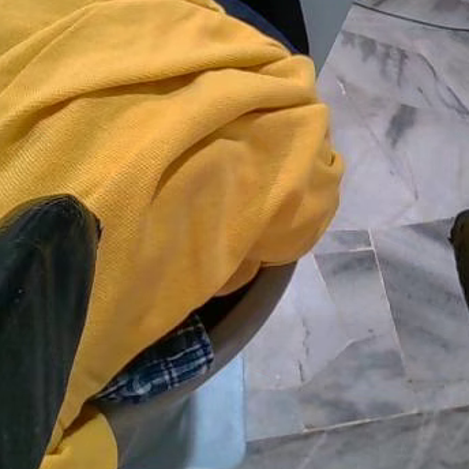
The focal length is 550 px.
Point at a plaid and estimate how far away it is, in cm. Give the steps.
Position in the image: (177, 359)
Endpoints: (121, 403), (207, 336)
Apparent span = sqrt((207 - 121)^2 + (403 - 336)^2) = 109 px
Real span ≈ 4.4 cm
Distance from the camera = focal length * real span / apparent span = 550 * 4.4 / 109 = 22.2 cm
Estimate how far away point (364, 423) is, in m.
0.876
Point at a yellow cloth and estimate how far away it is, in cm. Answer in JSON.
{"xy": [98, 81], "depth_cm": 20.0}
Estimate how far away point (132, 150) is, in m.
0.192
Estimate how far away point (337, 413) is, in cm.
87.4
